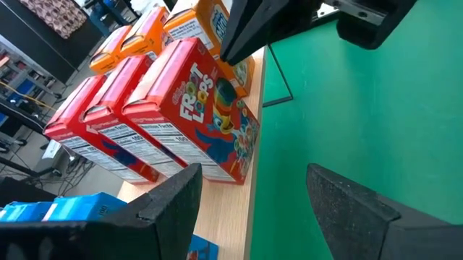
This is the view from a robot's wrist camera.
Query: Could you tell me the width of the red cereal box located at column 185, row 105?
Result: 7.9 centimetres
